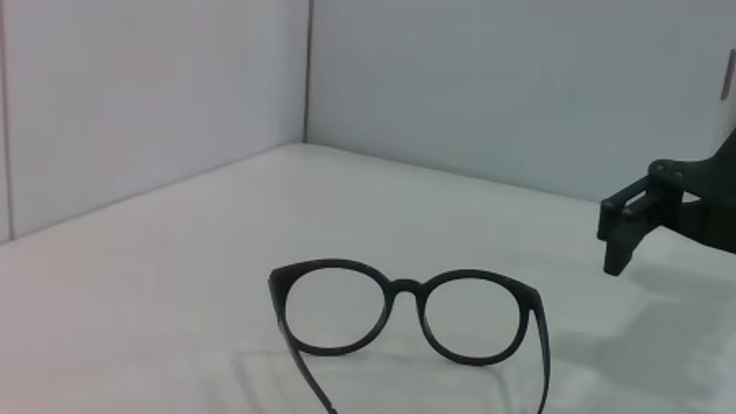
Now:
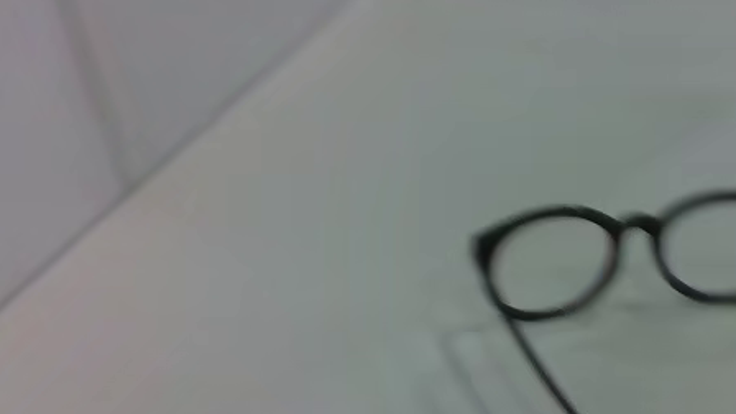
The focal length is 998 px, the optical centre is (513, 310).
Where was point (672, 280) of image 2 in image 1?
[431, 339]
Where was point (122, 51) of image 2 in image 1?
[33, 131]
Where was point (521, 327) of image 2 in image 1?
[303, 355]
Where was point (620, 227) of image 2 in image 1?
[393, 288]
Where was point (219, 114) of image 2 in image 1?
[107, 208]
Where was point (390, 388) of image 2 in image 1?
[182, 377]
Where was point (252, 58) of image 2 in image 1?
[146, 174]
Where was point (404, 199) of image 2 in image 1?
[241, 276]
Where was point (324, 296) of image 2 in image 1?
[151, 321]
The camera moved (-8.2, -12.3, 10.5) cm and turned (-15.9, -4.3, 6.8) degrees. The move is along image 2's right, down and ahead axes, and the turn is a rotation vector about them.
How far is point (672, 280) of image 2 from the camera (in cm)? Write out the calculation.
In image 1: (431, 339)
Lens distortion: small
With the camera's turn undone = (431, 339) rotated by (15.9, 4.3, -6.8) degrees = (492, 63)
Disparity in y = 63 − 280 = -217 px
Pixels from centre = 63 − 310 = -247 px
Depth = (focal length × move down − pixels from centre × move ahead) ÷ disparity = (998 × (-12.3) − (-247) × 10.5) ÷ (-217) = (-12275.4 − (-2593.5)) ÷ (-217) = -9681.9 ÷ (-217) = 44.6 cm
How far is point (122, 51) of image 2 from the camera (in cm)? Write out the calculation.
In image 1: (33, 131)
Lens distortion: small
With the camera's turn undone = (33, 131) rotated by (15.9, 4.3, -6.8) degrees = (51, -106)
Disparity in y = -106 − 51 = -157 px
Pixels from centre = -106 − 310 = -416 px
Depth = (focal length × move down − pixels from centre × move ahead) ÷ disparity = (998 × (-12.3) − (-416) × 10.5) ÷ (-157) = (-12275.4 − (-4368)) ÷ (-157) = -7907.4 ÷ (-157) = 50.4 cm
